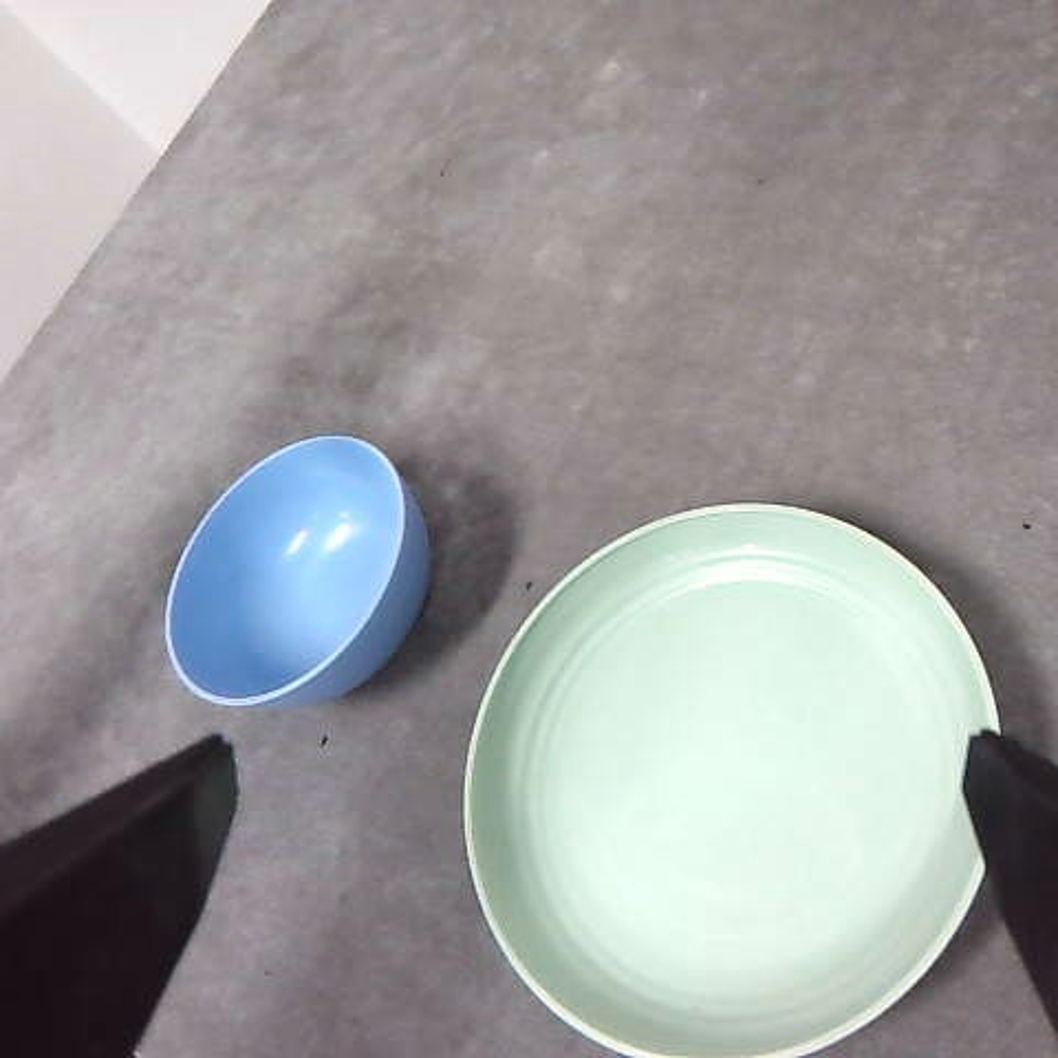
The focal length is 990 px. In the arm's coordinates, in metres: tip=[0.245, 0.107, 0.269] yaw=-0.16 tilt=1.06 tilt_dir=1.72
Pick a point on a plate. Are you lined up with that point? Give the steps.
Plate: at (728, 772)
Where the gripper would land if it went straight down: (979, 1037)
Offset right in the picture ≈ -0.069 m
Offset up in the picture ≈ 0.091 m
Picture right, in the arm's axes = (cos(yaw), sin(yaw)) = (cos(-0.16), sin(-0.16)) = (0.987, -0.159)
Picture up, in the arm's axes = (-sin(yaw), cos(yaw)) = (0.159, 0.987)
Move = offset right × picture right + offset up × picture up = -0.069 × (0.987, -0.159) + 0.091 × (0.159, 0.987) = (-0.054, 0.101) m
Target = tip + move = (0.245, 0.107) + (-0.054, 0.101) = (0.191, 0.208) m
Distance to move = √((-0.054)² + 0.101²) = 0.115 m
Lined up (within 0.02 m)? 0.115 ≥ 0.02, so no
